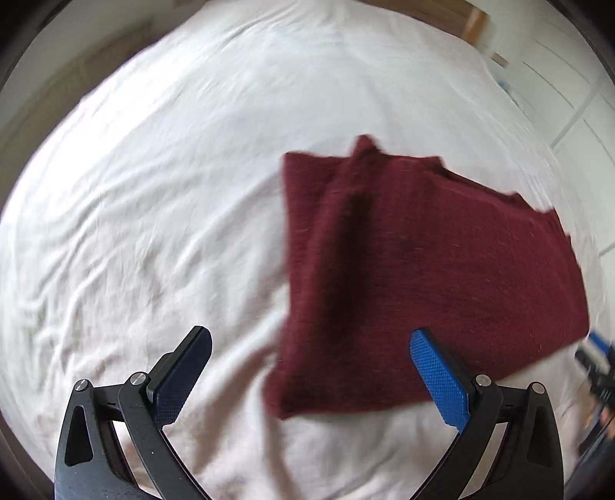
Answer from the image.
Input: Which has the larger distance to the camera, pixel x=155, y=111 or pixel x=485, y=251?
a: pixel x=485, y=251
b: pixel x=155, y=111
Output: b
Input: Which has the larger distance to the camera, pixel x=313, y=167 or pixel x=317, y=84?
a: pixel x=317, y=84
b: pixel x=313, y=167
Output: a
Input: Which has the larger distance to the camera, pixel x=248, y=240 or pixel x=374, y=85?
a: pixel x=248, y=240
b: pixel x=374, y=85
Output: b
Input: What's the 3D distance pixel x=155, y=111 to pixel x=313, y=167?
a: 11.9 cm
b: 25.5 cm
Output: b
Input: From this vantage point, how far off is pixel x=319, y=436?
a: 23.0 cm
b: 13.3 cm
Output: b
